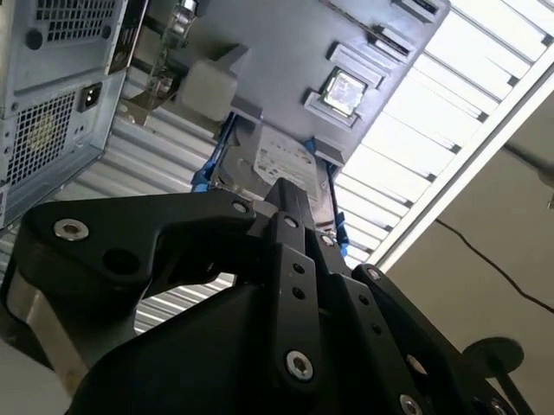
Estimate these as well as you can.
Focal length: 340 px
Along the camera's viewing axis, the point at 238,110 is 307 millimeters out.
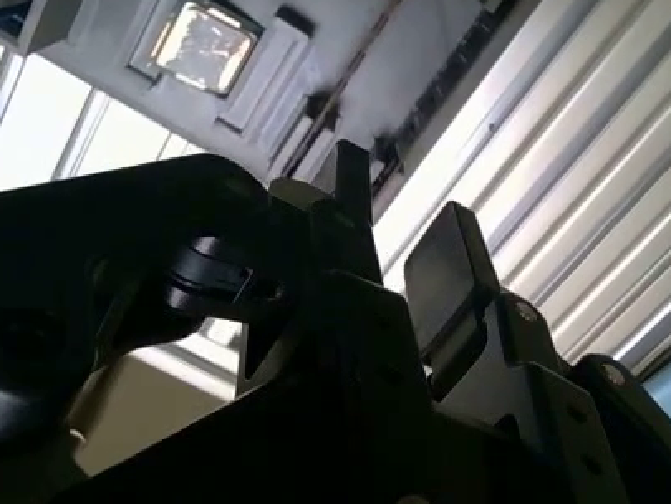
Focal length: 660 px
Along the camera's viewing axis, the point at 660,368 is 356 millimeters out.
